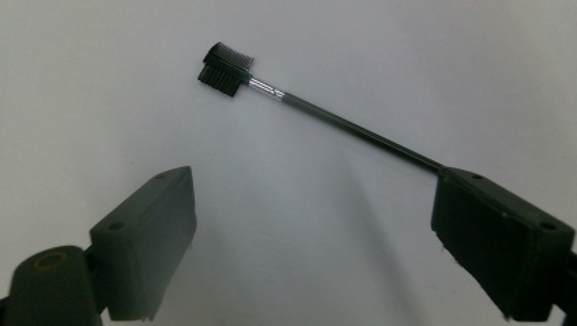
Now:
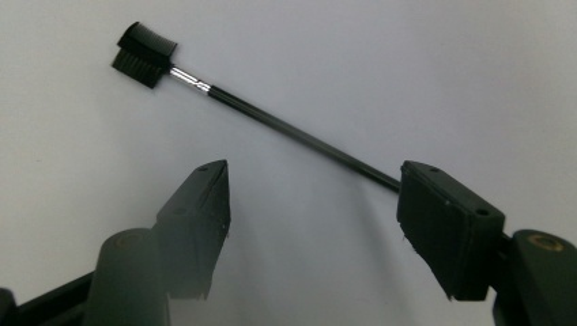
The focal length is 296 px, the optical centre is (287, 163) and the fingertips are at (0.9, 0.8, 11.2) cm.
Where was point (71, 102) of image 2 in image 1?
[161, 111]
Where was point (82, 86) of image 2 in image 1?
[171, 97]
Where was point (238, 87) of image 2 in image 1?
[309, 93]
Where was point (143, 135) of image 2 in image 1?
[223, 137]
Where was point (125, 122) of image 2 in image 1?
[208, 127]
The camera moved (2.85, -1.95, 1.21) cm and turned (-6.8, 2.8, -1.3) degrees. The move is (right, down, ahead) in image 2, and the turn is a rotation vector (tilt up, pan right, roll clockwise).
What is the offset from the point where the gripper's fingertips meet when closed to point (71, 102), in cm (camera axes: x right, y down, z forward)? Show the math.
Same point in image 1: (161, 111)
Lens distortion: small
Corrected for the turn = (161, 111) rotated by (6.8, -2.8, 1.3) degrees = (141, 69)
Parallax in x = 141 − 71 = 70 px
Pixels from centre = 141 − 287 = -146 px
Depth = (focal length × move right − pixels from centre × move ahead) / parallax = (296 × 2.85 − (-146) × 1.21) / 70 = (843.6 − (-176.66)) / 70 = 1020.26 / 70 = 14.6 cm
Right of the camera = (x − centre x) × depth / focal length = (71 − 287) × 14.6 / 296 = -10.7 cm
Down from the camera = (y − centre y) × depth / focal length = (102 − 163) × 14.6 / 296 = -3.0 cm
Offset = (right, down, depth) − fingertips = (-10.7, -3.0, 14.6) − (0.9, 0.8, 11.2) = (-11.6, -3.8, 3.4) cm
Between the fingers? no
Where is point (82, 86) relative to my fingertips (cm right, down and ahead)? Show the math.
Same point in image 1: (171, 97)
Lens distortion: small
Corrected for the turn = (171, 97) rotated by (6.8, -2.8, 1.3) degrees = (151, 54)
Parallax in x = 151 − 82 = 69 px
Pixels from centre = 151 − 287 = -136 px
Depth = (focal length × move right − pixels from centre × move ahead) / parallax = (296 × 2.85 − (-136) × 1.21) / 69 = (843.6 − (-164.56)) / 69 = 1008.16 / 69 = 14.6 cm
Right of the camera = (x − centre x) × depth / focal length = (82 − 287) × 14.6 / 296 = -10.1 cm
Down from the camera = (y − centre y) × depth / focal length = (86 − 163) × 14.6 / 296 = -3.8 cm
Offset = (right, down, depth) − fingertips = (-10.1, -3.8, 14.6) − (0.9, 0.8, 11.2) = (-11.0, -4.6, 3.4) cm
Between the fingers? no
